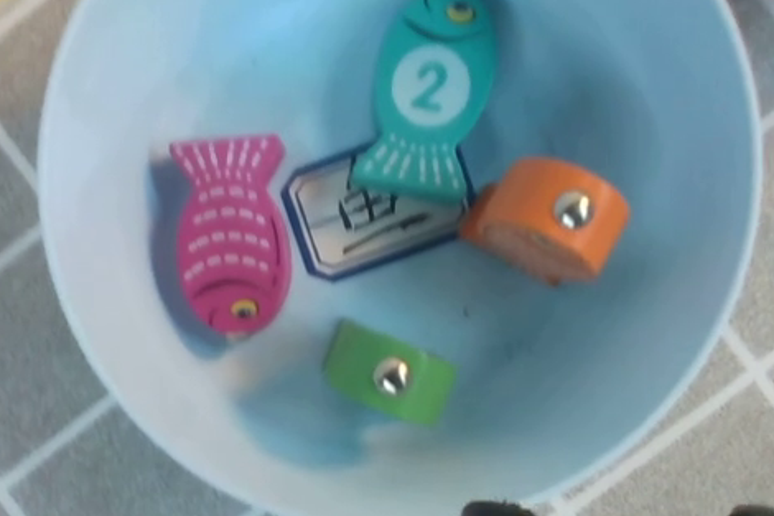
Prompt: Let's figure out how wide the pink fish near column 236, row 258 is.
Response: 0.9 in

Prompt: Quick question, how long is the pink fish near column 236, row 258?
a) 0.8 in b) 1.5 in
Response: b

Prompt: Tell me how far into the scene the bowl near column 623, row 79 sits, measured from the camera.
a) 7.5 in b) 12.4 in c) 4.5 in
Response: a

